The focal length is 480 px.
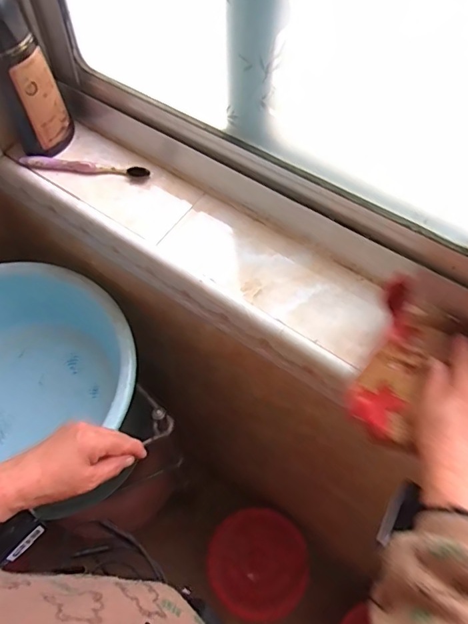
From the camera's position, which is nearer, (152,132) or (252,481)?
(152,132)

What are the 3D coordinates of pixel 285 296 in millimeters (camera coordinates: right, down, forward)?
(59, -18, 556)

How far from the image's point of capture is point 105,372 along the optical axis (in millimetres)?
818

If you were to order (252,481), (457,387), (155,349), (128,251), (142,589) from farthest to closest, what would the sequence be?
(252,481)
(155,349)
(128,251)
(457,387)
(142,589)

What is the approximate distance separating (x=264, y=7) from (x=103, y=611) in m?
0.511

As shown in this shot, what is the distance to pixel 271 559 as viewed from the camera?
103.7 centimetres

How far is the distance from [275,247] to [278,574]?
78.1 centimetres

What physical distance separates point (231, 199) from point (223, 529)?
831 millimetres

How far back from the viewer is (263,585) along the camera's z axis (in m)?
1.024

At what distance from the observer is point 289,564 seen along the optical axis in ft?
3.372

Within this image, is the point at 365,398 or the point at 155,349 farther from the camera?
the point at 155,349

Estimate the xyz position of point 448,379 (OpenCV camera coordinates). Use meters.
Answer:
(0.213, 0.067, 0.474)

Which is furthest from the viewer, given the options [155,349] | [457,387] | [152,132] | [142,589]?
[155,349]

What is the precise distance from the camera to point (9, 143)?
2.134ft

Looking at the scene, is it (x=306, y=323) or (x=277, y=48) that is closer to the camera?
(x=277, y=48)

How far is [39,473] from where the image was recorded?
45.6cm

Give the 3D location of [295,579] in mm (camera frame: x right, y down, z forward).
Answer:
(132, 573, 1024)

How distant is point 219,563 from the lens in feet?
3.517

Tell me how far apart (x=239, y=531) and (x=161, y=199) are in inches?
31.98

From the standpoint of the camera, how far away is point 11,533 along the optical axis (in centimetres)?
45.4

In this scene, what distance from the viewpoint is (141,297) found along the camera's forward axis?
2.378 ft

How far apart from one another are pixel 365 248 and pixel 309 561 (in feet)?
2.546

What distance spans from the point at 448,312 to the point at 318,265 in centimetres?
15.2
